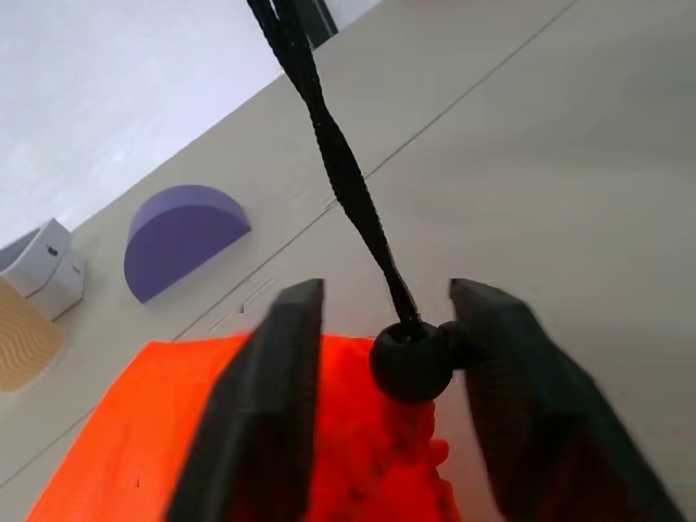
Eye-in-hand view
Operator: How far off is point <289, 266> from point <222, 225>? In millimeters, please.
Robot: roughly 80 millimeters
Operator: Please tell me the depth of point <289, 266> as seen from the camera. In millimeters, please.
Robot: roughly 271 millimeters
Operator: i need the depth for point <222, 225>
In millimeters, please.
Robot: roughly 319 millimeters
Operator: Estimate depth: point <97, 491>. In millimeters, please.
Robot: roughly 159 millimeters
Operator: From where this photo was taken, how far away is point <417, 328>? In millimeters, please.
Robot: roughly 93 millimeters
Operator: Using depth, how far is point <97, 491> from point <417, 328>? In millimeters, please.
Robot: roughly 146 millimeters
